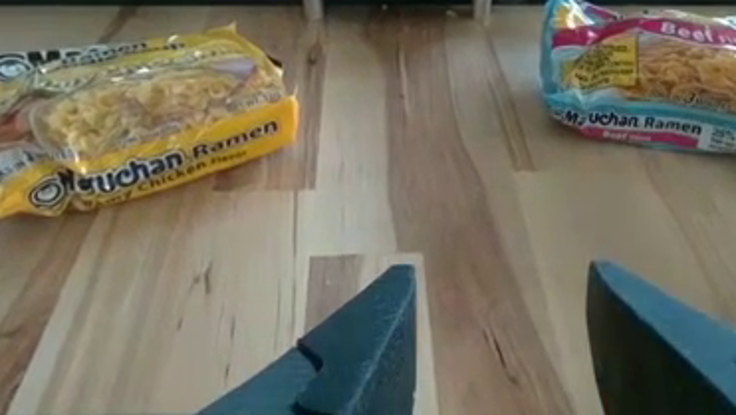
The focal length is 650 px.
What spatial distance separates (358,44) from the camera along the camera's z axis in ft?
1.256

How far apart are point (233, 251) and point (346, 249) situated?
4.4 centimetres

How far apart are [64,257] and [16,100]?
0.073 metres

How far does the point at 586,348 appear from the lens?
220 mm

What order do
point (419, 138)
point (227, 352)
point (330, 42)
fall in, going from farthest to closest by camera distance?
point (330, 42) → point (419, 138) → point (227, 352)

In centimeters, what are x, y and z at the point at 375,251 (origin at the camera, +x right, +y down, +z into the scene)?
(0.4, 1.7, 25.9)

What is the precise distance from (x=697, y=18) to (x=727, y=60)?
3.8cm

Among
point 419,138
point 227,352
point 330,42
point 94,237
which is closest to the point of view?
point 227,352

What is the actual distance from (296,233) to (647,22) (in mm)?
198

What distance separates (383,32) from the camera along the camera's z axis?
0.393 metres

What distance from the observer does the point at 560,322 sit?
0.751 ft

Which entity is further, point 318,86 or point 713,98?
point 318,86

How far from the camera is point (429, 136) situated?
31.4cm

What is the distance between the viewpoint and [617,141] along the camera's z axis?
30.7 cm

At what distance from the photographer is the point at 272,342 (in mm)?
229

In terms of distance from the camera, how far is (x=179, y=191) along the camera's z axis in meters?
0.289

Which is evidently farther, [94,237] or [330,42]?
[330,42]

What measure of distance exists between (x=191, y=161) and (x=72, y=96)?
0.176 ft

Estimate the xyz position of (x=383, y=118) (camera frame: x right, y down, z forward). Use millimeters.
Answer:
(9, -45, 326)

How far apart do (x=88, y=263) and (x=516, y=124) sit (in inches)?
7.93

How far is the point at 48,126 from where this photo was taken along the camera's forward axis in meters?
0.266

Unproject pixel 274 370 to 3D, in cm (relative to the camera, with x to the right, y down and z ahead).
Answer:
(-1.0, 1.7, 7.0)

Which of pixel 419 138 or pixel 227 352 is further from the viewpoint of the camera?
pixel 419 138
